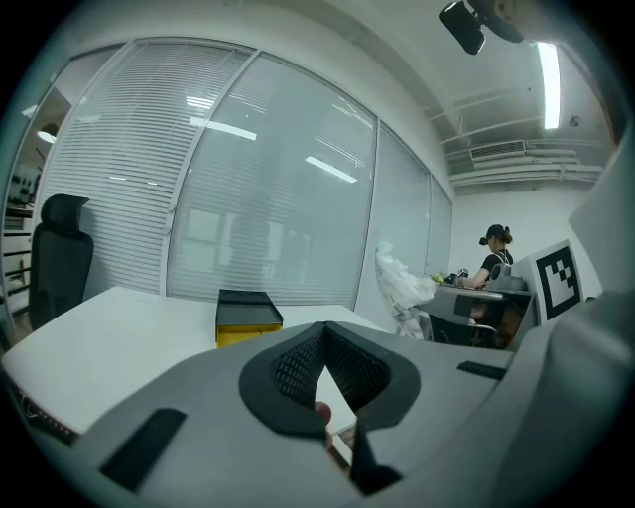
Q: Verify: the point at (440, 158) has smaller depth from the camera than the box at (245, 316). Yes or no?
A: No.
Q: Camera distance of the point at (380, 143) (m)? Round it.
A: Maybe 1.04 meters.
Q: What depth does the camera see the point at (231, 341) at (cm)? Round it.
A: It's roughly 36 centimeters from the lens.
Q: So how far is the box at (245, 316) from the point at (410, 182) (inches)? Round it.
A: Just about 67 inches.
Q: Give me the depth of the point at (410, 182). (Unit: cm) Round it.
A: Roughly 128 centimeters.
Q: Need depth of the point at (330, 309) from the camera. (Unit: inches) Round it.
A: 32 inches or so.
